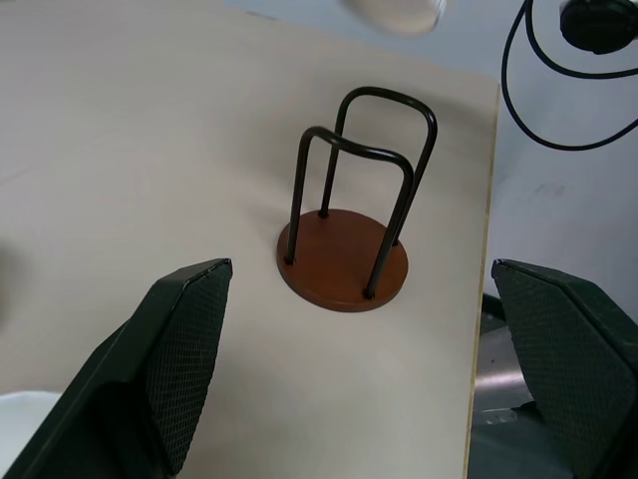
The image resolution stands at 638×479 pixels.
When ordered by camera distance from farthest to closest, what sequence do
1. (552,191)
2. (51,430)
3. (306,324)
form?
(552,191), (306,324), (51,430)

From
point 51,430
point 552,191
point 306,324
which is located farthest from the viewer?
point 552,191

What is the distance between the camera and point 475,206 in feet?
1.212

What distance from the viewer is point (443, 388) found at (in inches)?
9.22

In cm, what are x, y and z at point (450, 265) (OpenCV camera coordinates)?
(10.4, 1.9, 30.8)

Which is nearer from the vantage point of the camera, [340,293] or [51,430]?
[51,430]

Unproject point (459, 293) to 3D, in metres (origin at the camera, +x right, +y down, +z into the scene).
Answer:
(0.104, 0.038, 0.289)

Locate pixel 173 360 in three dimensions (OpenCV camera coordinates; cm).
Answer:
(-2.5, 2.1, 6.9)

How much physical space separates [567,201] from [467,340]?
79.9 centimetres

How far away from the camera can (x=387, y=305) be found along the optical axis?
27.1 cm

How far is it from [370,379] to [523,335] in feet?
0.503

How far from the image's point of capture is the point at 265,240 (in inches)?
11.76

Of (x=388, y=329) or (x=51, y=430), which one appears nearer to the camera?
(x=51, y=430)

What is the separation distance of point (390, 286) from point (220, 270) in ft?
0.633

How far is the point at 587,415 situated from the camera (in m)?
0.067

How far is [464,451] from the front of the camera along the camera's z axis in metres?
0.211

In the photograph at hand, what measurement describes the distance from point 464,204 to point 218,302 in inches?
12.62

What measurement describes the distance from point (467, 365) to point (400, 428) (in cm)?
6.6

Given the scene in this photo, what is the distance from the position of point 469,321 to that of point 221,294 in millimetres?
222

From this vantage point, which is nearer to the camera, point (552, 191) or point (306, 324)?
point (306, 324)

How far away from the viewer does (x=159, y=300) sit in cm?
7.2

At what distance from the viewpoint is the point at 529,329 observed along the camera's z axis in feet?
0.284

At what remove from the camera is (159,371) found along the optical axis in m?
0.064
